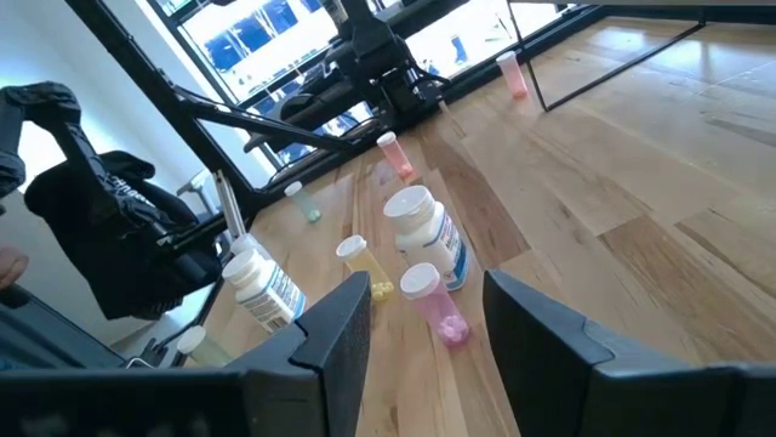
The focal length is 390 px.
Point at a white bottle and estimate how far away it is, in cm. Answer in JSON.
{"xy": [429, 243], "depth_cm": 29.0}
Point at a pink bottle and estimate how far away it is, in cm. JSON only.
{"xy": [424, 289], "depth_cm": 25.2}
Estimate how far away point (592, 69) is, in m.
0.525
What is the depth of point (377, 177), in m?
0.607
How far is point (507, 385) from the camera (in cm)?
9.0
